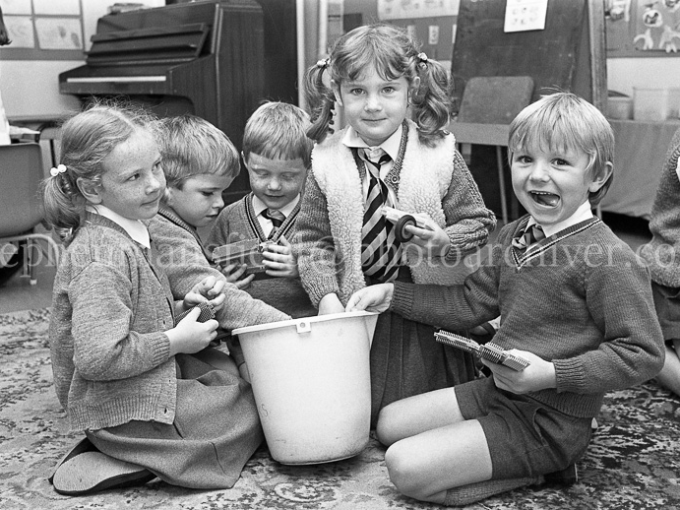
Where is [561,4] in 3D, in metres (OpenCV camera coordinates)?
(1.01, -1.14, 3.54)

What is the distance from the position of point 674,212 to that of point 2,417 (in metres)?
1.80

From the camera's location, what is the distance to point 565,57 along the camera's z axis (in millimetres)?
3503

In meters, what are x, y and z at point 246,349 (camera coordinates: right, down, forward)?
(-0.19, 0.19, 1.54)

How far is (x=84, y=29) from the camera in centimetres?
507

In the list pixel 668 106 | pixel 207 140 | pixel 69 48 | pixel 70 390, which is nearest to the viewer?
pixel 70 390

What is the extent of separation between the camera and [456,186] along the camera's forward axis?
176 centimetres

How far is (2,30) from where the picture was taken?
316 centimetres

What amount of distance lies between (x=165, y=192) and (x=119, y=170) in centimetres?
18

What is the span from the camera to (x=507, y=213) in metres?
4.18

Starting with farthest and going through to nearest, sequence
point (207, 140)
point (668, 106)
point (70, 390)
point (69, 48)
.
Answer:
1. point (69, 48)
2. point (668, 106)
3. point (207, 140)
4. point (70, 390)

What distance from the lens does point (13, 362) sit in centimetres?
229

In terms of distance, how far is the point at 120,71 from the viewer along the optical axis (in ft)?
14.6

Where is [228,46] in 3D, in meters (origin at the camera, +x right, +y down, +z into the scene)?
(-0.57, -1.06, 3.92)

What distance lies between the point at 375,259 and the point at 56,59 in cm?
399

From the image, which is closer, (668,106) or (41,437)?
(41,437)

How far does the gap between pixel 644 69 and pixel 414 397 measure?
3344 millimetres

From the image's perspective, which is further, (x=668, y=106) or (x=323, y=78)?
(x=668, y=106)

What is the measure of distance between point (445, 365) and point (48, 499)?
900 mm

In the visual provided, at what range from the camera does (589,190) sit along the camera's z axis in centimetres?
149

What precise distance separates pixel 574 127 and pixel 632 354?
1.40 ft

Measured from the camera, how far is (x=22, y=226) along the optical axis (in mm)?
2924

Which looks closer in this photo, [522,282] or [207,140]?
[522,282]
